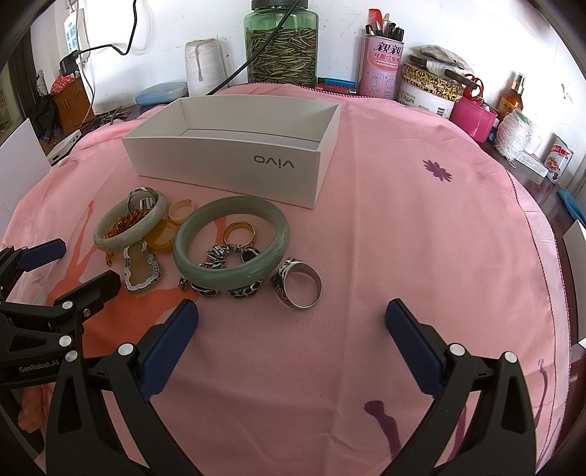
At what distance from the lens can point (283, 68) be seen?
259 millimetres

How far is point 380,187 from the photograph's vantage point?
16.9 centimetres

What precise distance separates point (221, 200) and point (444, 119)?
1.039 feet

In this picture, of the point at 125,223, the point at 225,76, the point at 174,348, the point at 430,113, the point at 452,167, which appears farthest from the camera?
the point at 225,76

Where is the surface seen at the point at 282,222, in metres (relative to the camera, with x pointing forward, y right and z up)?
(0.131, -0.005, 0.010)

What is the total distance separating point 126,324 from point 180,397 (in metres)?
0.056

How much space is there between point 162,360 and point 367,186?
0.577ft

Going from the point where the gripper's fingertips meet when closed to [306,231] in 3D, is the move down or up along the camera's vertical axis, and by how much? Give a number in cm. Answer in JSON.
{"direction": "up", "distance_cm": 4.2}

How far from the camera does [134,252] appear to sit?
126 millimetres

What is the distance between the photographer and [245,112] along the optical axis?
0.198 metres

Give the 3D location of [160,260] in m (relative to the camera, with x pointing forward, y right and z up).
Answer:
(0.131, -0.087, -0.014)

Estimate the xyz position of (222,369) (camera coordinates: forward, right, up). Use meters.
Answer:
(0.095, -0.034, -0.065)

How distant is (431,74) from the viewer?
20.8 cm

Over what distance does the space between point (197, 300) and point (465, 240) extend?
19.5 cm

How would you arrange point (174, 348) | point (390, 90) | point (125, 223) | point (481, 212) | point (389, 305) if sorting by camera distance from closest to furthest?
point (174, 348) → point (389, 305) → point (125, 223) → point (481, 212) → point (390, 90)

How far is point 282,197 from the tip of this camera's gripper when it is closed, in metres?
0.071

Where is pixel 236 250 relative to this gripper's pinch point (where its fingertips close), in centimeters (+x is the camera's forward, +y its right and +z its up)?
(0.4, -3.4, 3.0)

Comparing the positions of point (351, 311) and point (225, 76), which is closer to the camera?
point (351, 311)

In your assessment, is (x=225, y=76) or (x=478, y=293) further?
(x=225, y=76)

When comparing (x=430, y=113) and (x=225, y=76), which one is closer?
(x=430, y=113)

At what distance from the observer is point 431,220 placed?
15.0cm

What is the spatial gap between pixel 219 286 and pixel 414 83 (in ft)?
1.167

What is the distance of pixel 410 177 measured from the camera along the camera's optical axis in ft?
0.588

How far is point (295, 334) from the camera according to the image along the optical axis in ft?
0.350

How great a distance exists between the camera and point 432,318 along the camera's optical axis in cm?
10.7

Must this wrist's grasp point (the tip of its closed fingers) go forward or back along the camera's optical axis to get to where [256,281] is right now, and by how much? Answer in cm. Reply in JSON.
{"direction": "back", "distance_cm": 1.9}

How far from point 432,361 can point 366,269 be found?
0.239 feet
